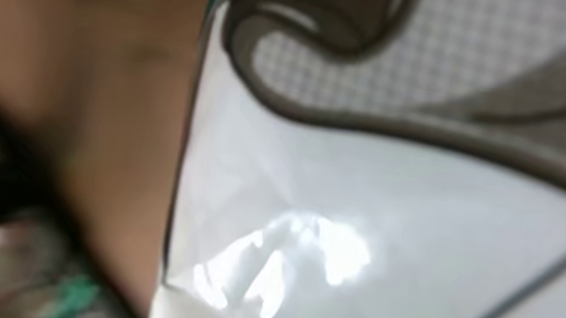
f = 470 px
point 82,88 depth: 43.0 centimetres
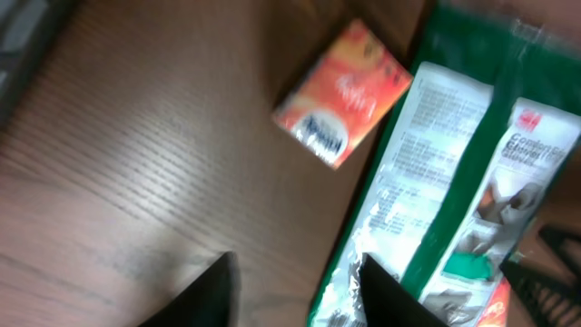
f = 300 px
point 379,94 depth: 18.2 centimetres
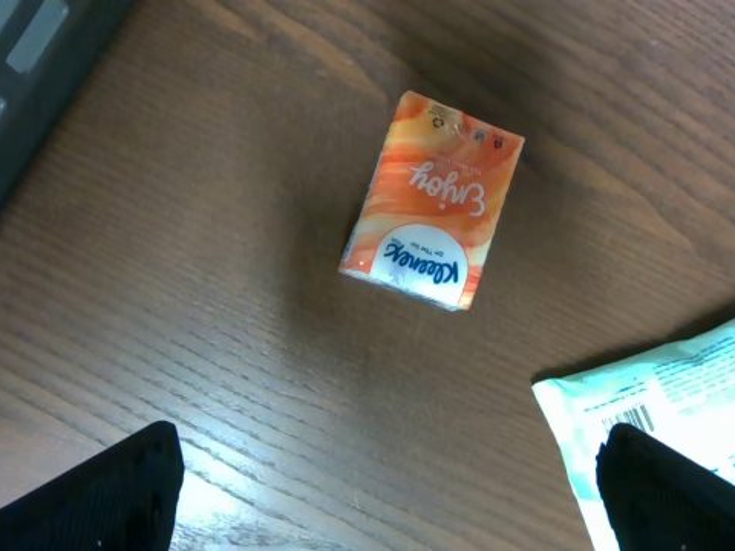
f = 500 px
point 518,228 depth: 22.3 centimetres
